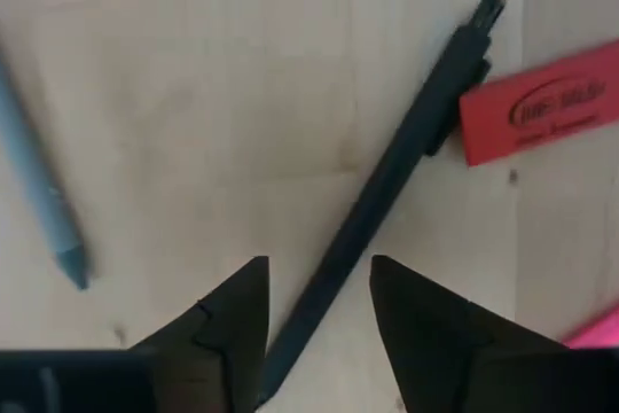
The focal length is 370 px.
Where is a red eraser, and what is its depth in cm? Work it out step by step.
Pixel: (549, 102)
Edge pixels: (541, 66), (563, 137)
Size in the image = sqrt((563 - 541)^2 + (137 - 66)^2) = 74 px
True size: about 2.1 cm
Distance = focal length * true size / size in the image = 370 * 2.1 / 74 = 10.5 cm
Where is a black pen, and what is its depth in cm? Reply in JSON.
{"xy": [382, 195], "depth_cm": 11.0}
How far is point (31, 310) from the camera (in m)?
0.13
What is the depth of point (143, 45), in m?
0.11
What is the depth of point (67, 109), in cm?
11.2
